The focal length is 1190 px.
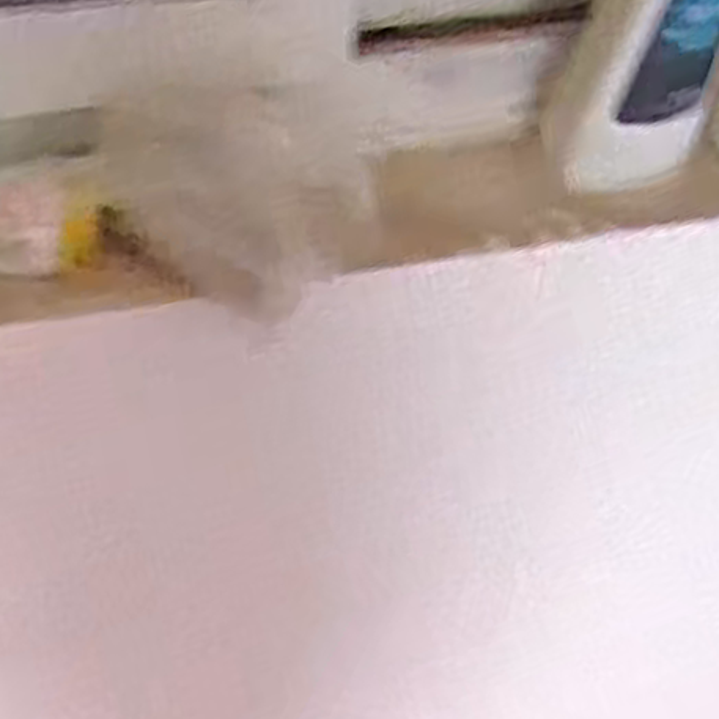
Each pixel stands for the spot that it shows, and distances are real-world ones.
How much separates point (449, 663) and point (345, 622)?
0.133 metres

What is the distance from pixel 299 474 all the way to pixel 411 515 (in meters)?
0.143

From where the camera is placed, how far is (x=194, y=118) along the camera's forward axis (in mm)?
541

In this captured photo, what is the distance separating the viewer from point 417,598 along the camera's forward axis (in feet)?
4.602

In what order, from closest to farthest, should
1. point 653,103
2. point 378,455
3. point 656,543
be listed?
point 653,103, point 656,543, point 378,455

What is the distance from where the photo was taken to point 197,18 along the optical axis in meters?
0.540

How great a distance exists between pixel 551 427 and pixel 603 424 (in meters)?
0.064

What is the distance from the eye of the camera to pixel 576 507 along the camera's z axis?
1312 mm

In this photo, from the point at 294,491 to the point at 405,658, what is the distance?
239 mm

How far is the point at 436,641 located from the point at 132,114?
98.0cm

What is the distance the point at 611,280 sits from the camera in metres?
1.269

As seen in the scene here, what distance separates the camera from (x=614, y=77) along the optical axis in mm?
594

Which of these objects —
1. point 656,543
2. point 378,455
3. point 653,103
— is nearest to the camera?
point 653,103

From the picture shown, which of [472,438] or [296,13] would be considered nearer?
[296,13]

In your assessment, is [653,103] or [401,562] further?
[401,562]

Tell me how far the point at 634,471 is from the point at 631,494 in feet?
0.088

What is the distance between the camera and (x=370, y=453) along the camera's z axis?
139.6cm

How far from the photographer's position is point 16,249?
540mm

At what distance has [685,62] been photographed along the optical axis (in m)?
0.596

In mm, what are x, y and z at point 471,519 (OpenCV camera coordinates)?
(132, 189, 1381)

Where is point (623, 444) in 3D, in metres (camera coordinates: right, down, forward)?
(0.285, 0.092, 1.266)

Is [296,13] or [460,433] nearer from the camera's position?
[296,13]

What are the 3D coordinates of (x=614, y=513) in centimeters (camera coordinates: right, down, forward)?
(28.0, 17.0, 128.5)
